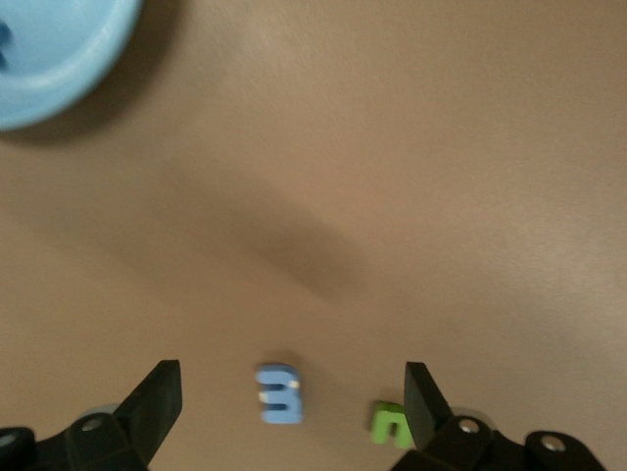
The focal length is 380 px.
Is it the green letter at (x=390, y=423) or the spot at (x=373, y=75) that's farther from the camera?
the green letter at (x=390, y=423)
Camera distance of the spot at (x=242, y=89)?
about 8.0 inches
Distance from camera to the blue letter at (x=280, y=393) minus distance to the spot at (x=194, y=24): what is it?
about 1.2 inches
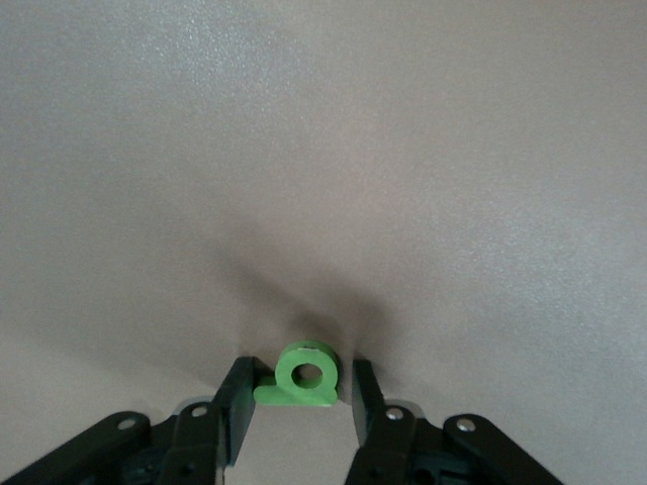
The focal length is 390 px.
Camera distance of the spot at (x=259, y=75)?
about 5.3 inches
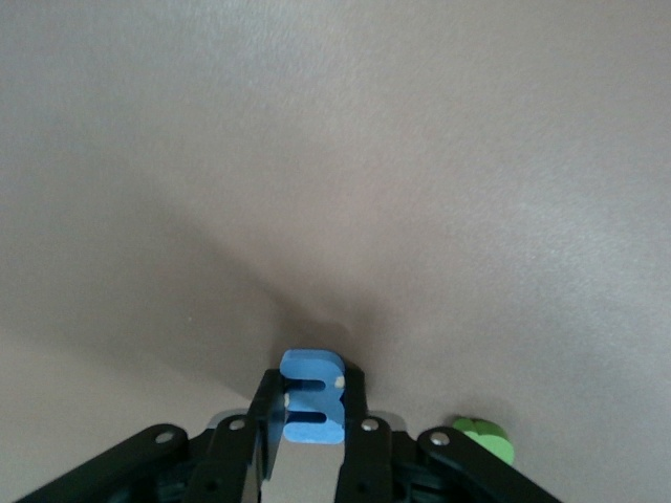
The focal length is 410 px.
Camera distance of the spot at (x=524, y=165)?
about 5.3 inches
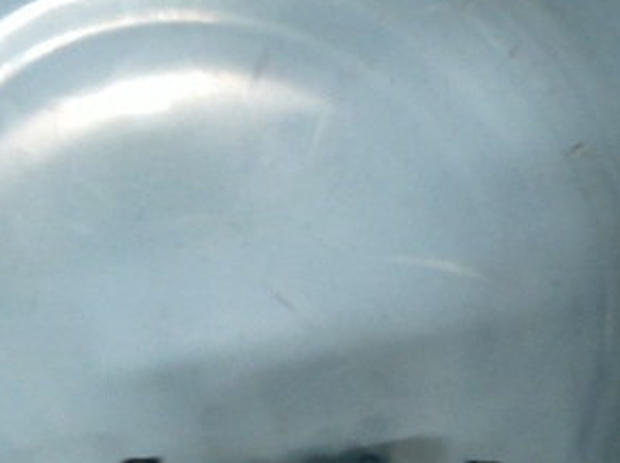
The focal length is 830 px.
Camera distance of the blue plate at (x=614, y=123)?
about 5.3 inches
